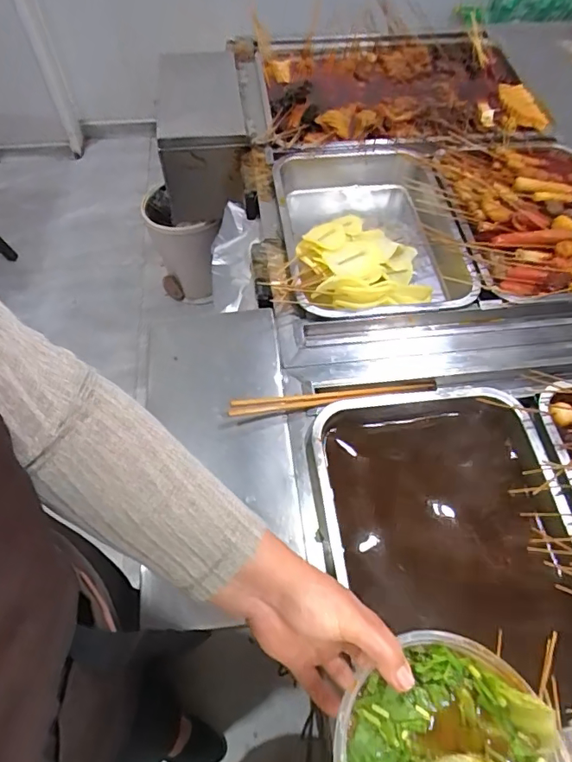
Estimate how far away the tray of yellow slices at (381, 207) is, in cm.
88.2
